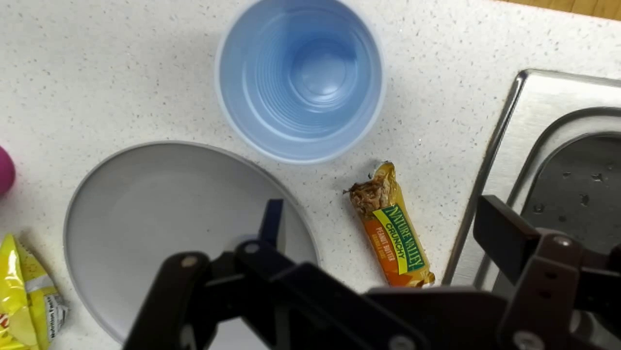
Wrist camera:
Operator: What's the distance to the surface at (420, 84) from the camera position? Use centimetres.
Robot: 29.2
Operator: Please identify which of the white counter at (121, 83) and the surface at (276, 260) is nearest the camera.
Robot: surface at (276, 260)
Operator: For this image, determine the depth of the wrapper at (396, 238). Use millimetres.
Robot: 306
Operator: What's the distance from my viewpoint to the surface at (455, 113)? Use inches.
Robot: 11.6
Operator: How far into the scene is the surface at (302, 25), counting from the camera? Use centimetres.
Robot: 23.7
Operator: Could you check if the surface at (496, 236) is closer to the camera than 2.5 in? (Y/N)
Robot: N
